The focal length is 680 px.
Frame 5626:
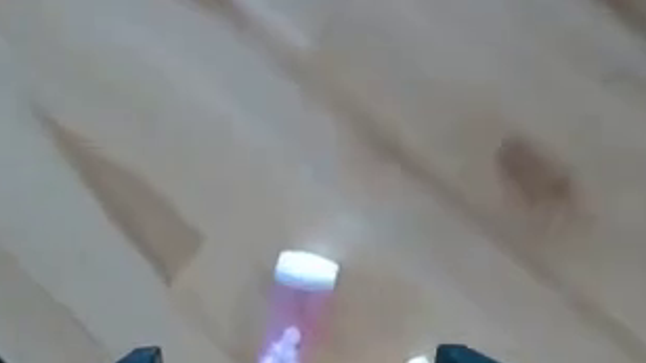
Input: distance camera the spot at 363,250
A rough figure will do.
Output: 31 centimeters
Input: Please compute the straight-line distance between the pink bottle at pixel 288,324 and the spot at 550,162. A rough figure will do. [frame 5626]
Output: 13 centimeters
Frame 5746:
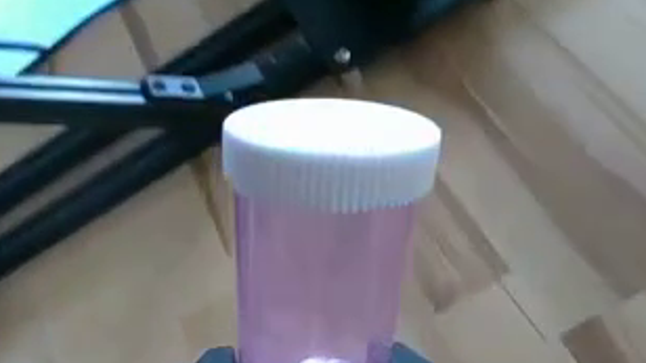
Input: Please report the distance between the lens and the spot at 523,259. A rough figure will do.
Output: 36 centimeters
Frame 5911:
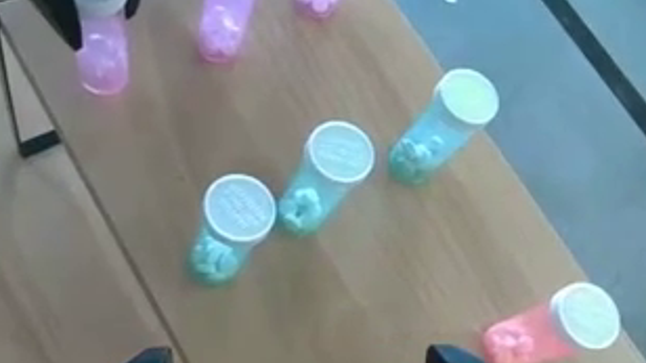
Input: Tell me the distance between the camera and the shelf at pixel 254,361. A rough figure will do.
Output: 28 centimeters
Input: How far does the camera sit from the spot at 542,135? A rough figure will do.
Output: 173 centimeters
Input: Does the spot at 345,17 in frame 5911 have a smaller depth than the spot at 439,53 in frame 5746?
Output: yep
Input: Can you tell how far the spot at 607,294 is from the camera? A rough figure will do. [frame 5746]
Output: 34 centimeters
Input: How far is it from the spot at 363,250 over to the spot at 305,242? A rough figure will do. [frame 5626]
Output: 3 centimeters
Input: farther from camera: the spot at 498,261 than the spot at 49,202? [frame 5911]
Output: nope
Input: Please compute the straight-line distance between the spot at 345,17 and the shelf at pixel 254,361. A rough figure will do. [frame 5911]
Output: 20 centimeters
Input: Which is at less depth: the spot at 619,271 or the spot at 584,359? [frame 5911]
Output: the spot at 584,359
